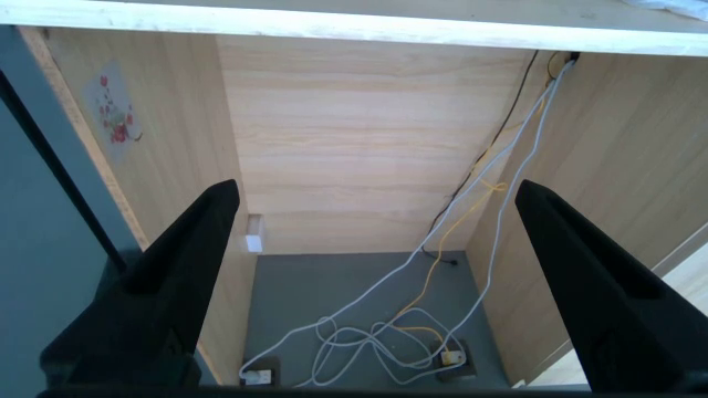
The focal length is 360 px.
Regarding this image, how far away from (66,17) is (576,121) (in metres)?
0.875

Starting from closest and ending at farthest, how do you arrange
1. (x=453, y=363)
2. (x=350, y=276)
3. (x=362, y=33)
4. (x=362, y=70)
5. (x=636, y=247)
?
(x=362, y=33), (x=636, y=247), (x=362, y=70), (x=453, y=363), (x=350, y=276)

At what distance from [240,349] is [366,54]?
2.713 feet

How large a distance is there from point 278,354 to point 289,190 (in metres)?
0.471

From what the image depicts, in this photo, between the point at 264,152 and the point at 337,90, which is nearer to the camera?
the point at 337,90

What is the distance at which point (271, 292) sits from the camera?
1.191m

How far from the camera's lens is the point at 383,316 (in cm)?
117.1

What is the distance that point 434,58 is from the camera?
0.819m

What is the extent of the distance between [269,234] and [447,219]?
575mm

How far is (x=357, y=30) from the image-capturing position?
10.86 inches

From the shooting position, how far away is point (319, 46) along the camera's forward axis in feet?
2.539

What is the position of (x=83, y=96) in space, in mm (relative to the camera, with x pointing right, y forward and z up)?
(-247, 336, 106)

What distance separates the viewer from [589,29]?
28.8 centimetres

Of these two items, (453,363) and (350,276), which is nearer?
(453,363)

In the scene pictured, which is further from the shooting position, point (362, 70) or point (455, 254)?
point (455, 254)

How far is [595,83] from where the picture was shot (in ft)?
2.494

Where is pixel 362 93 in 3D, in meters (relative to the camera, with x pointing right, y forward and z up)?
(0.013, 0.860, 0.275)

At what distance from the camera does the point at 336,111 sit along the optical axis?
0.887 metres

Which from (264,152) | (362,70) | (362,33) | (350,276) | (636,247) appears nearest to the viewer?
(362,33)

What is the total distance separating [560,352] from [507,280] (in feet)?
0.796

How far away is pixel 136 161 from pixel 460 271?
1083 millimetres

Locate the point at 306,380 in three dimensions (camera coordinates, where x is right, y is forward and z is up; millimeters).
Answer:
(-139, 1048, -468)

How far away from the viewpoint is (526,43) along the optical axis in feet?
0.957
